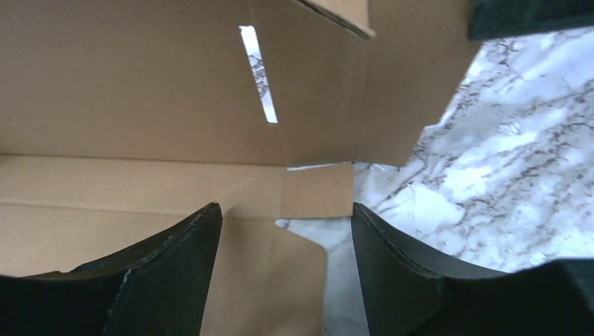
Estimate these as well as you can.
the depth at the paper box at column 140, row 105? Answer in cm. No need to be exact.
12 centimeters.

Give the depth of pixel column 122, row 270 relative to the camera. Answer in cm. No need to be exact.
7 centimeters.

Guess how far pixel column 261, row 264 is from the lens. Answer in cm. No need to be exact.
15 centimeters.

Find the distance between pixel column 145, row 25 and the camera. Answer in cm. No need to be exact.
8 centimeters.

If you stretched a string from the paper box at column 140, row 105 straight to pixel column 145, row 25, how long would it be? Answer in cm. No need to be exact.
5 centimeters.

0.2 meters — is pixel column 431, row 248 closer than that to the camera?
Yes.

